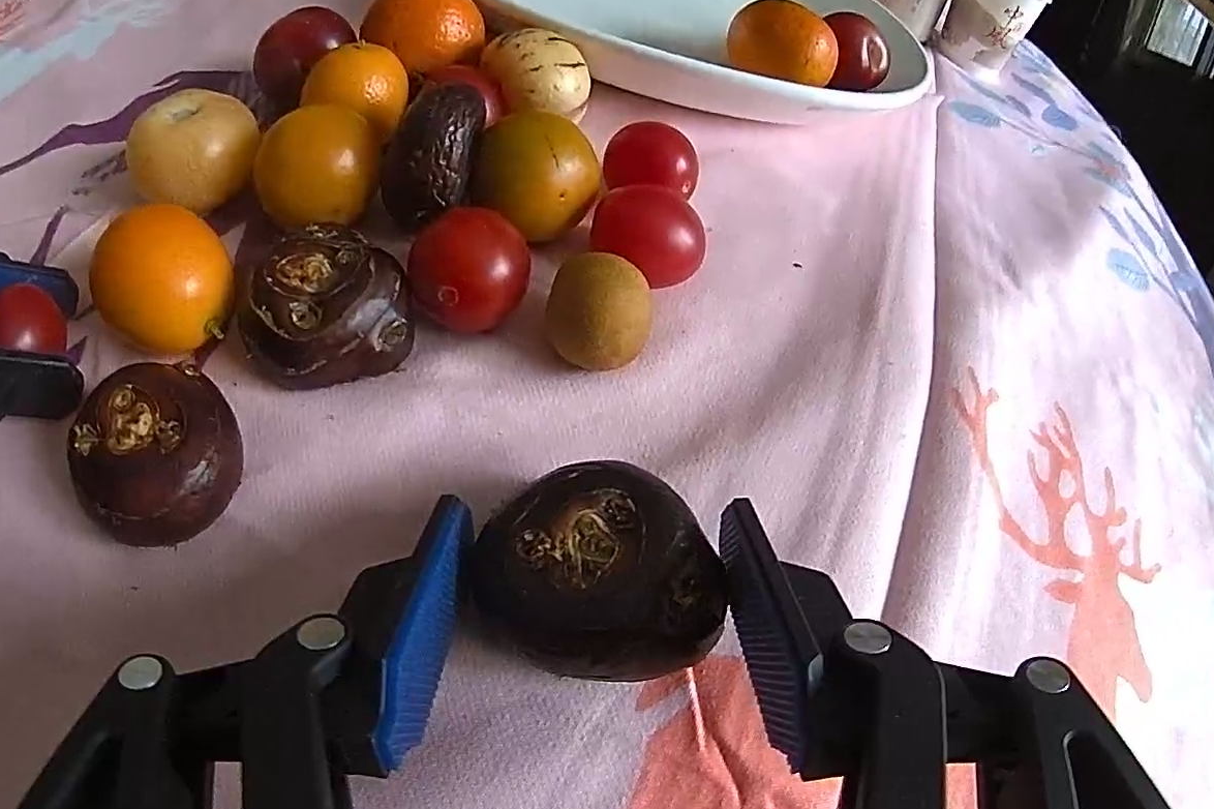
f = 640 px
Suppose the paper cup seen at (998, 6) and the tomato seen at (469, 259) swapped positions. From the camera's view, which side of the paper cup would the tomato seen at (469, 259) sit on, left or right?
Right
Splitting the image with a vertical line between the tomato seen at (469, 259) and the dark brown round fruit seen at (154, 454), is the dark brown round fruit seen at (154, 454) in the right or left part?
Left
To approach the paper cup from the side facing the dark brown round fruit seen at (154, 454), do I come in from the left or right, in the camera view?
Left
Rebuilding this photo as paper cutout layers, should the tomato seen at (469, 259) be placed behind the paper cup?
No
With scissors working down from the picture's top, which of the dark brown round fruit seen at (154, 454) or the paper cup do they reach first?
The paper cup
